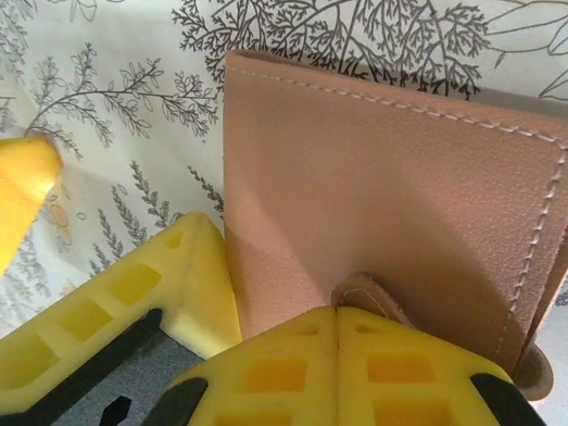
Does the wallet near (458, 201) lie left or right of the jaws?
The answer is right.
depth of the wallet near (458, 201)
Give it in meters.
Maybe 0.077 m.
In the wrist image, what vertical offset does the wallet near (458, 201) have from the end effector's pointing axis in meters?
Estimate: 0.033 m up.
